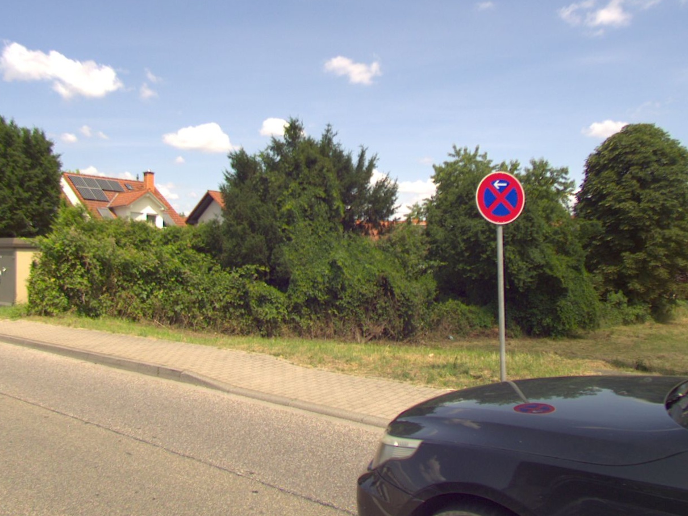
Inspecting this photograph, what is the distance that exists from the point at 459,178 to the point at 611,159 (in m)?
11.0

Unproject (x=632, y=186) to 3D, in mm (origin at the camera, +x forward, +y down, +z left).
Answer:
(34715, -4140, -17128)

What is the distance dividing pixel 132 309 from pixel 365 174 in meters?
11.9

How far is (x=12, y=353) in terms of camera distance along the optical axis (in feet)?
32.3

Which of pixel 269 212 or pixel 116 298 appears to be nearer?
pixel 116 298

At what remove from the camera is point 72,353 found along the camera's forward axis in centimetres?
917

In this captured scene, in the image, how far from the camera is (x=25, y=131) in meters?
18.2

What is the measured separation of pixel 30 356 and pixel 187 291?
7978mm

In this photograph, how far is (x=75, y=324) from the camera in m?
13.0

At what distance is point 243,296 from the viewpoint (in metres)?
17.9

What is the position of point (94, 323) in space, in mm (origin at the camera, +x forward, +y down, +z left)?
(13223, 1521, 5952)

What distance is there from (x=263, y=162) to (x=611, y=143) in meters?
25.5

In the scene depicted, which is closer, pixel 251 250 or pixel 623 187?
pixel 251 250

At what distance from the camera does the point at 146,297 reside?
1649 cm

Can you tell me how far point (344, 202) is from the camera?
945 inches

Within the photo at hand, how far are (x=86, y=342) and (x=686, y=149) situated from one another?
36197 millimetres

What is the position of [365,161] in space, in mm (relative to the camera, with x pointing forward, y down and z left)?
(24143, -3969, -893)

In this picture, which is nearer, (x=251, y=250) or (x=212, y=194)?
(x=251, y=250)

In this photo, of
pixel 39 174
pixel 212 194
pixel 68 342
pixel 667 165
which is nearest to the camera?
pixel 68 342

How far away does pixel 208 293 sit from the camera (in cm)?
1772

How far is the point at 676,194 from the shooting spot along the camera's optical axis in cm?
3430

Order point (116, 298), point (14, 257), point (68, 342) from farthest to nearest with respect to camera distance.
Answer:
1. point (14, 257)
2. point (116, 298)
3. point (68, 342)

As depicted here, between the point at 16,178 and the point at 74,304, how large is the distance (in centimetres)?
615
